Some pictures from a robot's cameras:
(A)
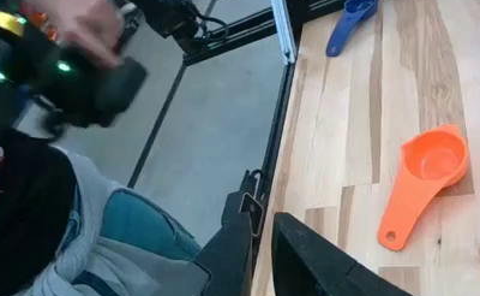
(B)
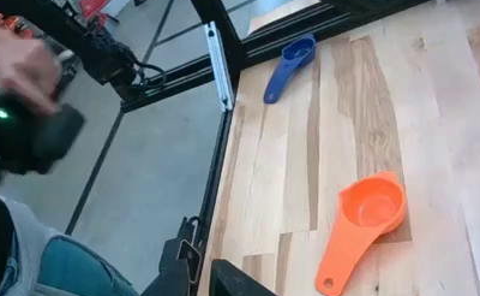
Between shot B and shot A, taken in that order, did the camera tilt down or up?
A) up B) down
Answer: B
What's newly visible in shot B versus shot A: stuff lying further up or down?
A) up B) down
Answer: A
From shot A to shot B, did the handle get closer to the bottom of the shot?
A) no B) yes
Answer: B
